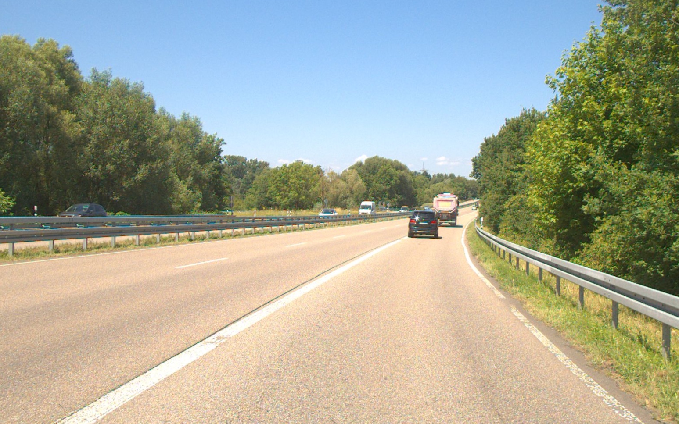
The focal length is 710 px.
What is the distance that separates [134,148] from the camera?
6519cm

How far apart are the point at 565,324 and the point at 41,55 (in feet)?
189

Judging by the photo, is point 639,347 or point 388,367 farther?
point 639,347

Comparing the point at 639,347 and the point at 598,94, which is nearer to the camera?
the point at 639,347

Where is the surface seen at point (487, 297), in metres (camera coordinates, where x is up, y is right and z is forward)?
(-1.48, 2.70, 12.95)

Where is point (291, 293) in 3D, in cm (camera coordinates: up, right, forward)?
(-136, -84, 1250)

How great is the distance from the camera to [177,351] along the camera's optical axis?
287 inches

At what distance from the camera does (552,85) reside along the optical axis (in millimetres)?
19104

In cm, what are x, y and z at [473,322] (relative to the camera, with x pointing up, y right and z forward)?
(-149, 189, 997)

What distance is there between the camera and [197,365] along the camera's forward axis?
667cm

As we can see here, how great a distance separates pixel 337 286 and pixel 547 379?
761 centimetres

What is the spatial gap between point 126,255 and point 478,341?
14.3 meters

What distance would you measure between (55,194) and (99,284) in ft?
169

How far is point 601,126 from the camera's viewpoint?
1777cm

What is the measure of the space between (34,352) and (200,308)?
3477mm

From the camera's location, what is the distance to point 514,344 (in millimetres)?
8268

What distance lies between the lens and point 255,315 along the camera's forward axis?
981 cm

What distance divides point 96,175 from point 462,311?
179 ft

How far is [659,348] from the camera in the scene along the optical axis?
7457 millimetres

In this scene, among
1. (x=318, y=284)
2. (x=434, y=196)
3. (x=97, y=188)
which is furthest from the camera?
(x=434, y=196)

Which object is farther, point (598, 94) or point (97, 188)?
point (97, 188)

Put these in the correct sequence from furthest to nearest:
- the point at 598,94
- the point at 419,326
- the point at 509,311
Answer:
the point at 598,94 → the point at 509,311 → the point at 419,326

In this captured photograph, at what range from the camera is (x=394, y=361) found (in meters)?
7.12
